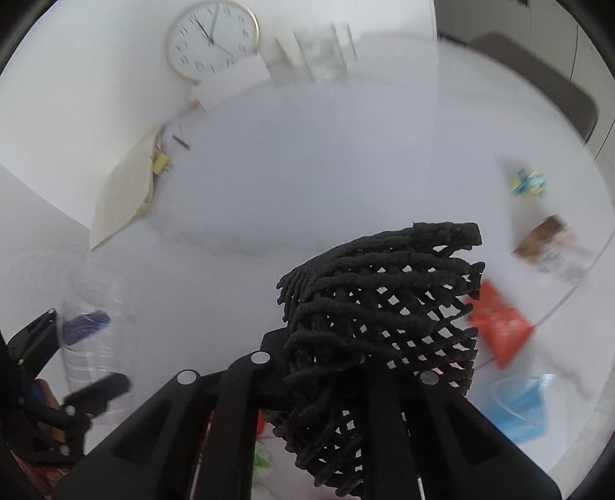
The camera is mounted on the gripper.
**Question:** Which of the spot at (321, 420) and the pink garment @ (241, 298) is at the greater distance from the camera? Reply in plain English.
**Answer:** I can't tell, because I don't see any pink garment.

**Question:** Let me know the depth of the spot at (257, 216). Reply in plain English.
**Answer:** 11 inches or so.

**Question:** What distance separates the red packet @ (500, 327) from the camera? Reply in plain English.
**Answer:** Estimated at 6 inches.

